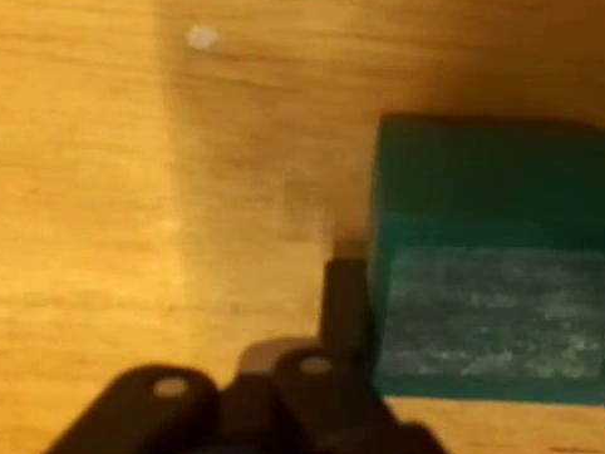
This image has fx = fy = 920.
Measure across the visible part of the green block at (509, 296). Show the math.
Actual size ≈ 4.5 cm
Edges: (505, 399), (518, 122)
Apparent size = √((518 − 505)² + (399 − 122)²) = 277 px
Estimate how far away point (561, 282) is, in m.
0.133
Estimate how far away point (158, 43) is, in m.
0.153
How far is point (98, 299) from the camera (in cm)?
18.8
